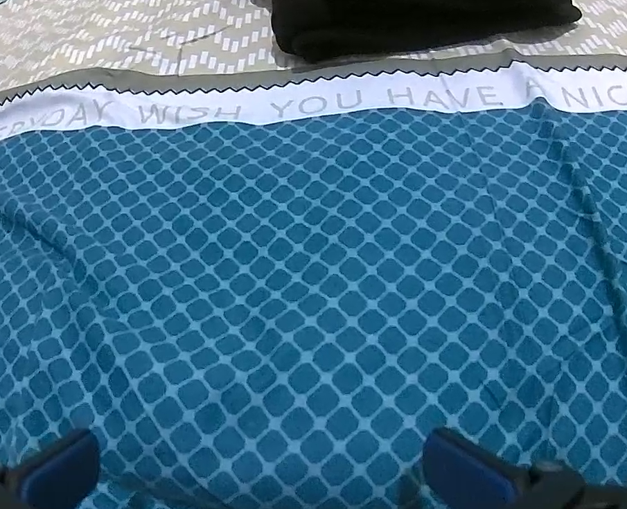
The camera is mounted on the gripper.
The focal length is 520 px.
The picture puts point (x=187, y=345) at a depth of 0.194 m.
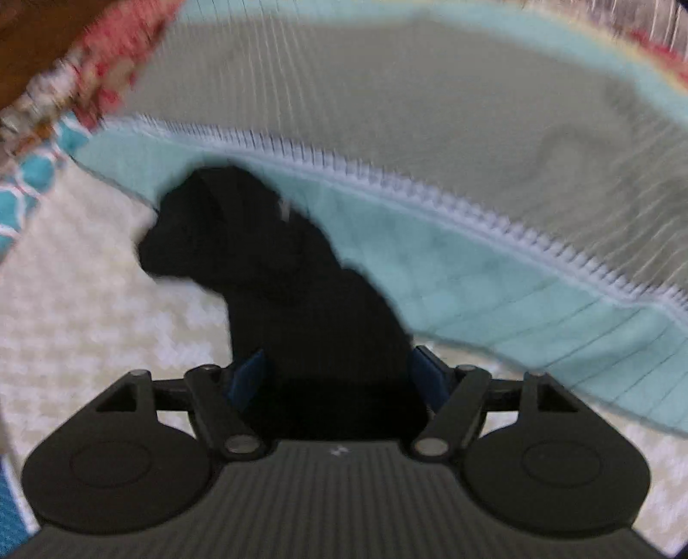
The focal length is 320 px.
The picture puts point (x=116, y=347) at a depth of 0.130 m.
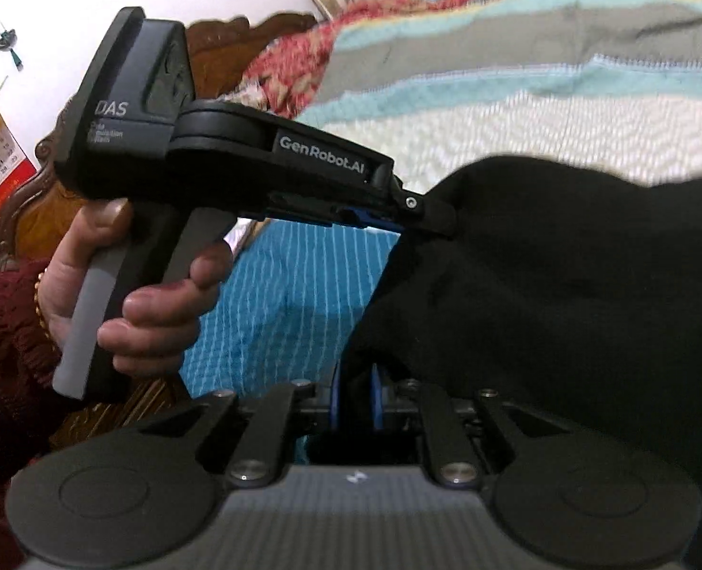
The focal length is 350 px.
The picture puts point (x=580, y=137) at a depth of 0.249 m.
